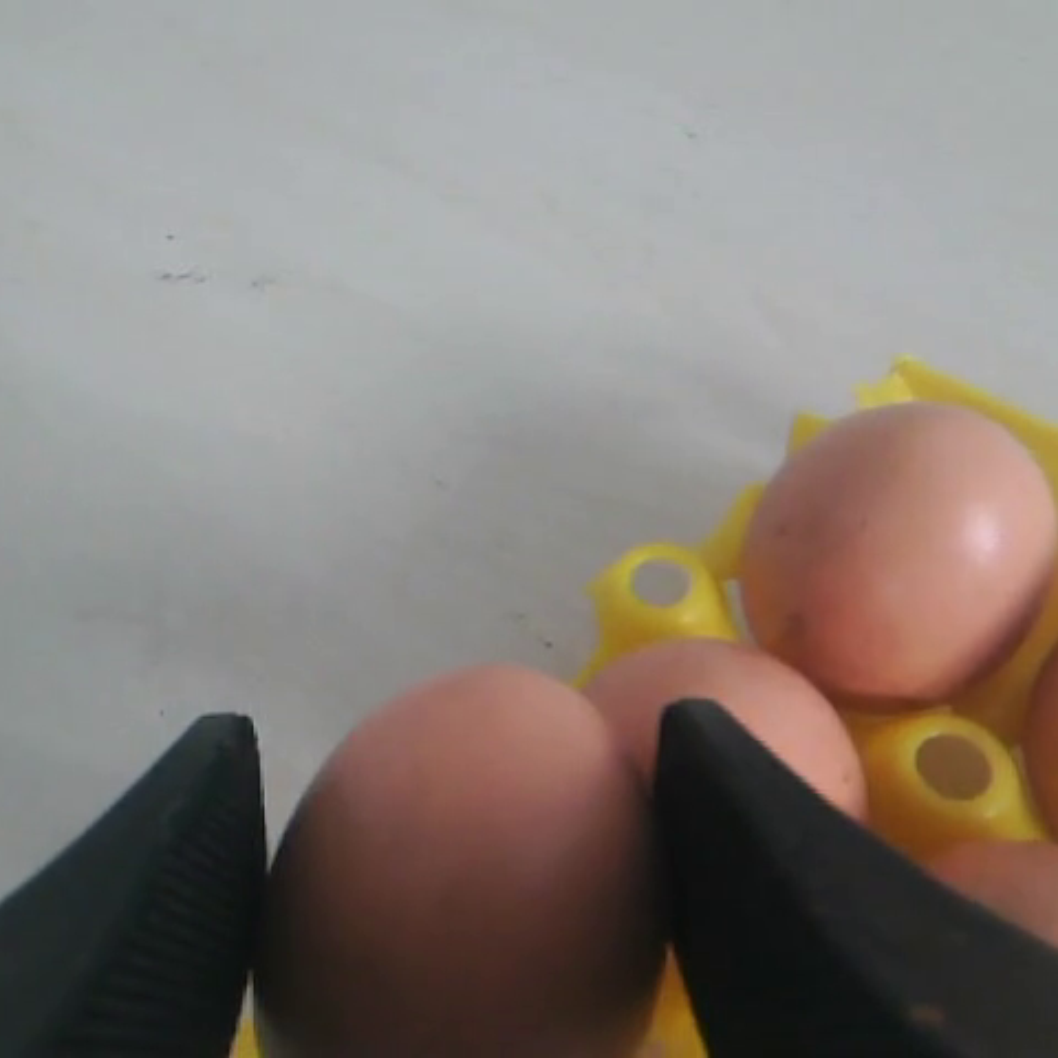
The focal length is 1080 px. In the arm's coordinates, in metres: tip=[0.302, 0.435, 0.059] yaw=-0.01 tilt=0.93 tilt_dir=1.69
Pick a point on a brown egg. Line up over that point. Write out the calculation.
Brown egg: pixel (459, 884)
Spot straight below the gripper: (456, 789)
Error right in the picture ≈ 0.003 m
Error up in the picture ≈ -0.014 m
Picture right, in the arm's axes = (cos(yaw), sin(yaw)) = (cos(-0.01), sin(-0.01)) = (1.000, -0.010)
Picture up, in the arm's axes = (-sin(yaw), cos(yaw)) = (0.010, 1.000)
Move = error right · picture right + error up · picture up = 0.003 · (1.000, -0.010) + (-0.014) · (0.010, 1.000) = (0.003, -0.014) m
Target = tip + move = (0.302, 0.435) + (0.003, -0.014) = (0.305, 0.421) m
Length of the move = √(0.003² + (-0.014)²) = 0.014 m
Lined up already (within 0.02 m)? 0.014 < 0.02, so yes
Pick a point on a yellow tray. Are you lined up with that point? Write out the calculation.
Yellow tray: pixel (657, 594)
Spot straight below the gripper: (456, 789)
Error right in the picture ≈ 0.028 m
Error up in the picture ≈ 0.043 m
Picture right, in the arm's axes = (cos(yaw), sin(yaw)) = (cos(-0.01), sin(-0.01)) = (1.000, -0.010)
Picture up, in the arm's axes = (-sin(yaw), cos(yaw)) = (0.010, 1.000)
Move = error right · picture right + error up · picture up = 0.028 · (1.000, -0.010) + 0.043 · (0.010, 1.000) = (0.028, 0.043) m
Target = tip + move = (0.302, 0.435) + (0.028, 0.043) = (0.330, 0.478) m
Length of the move = √(0.028² + 0.043²) = 0.051 m
Lined up (within 0.02 m)? 0.051 ≥ 0.02, so no
